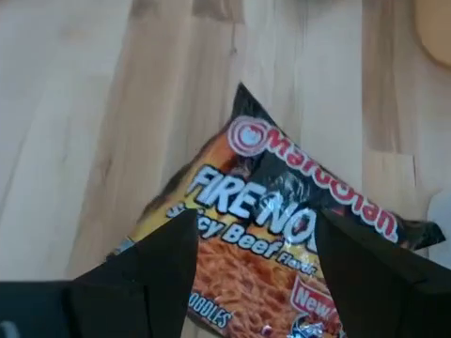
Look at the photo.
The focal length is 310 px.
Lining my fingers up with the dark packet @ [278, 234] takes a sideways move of 1.2 centimeters to the right.
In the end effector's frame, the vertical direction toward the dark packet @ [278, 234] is down.
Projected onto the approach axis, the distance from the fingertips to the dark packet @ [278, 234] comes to 2.6 centimeters.
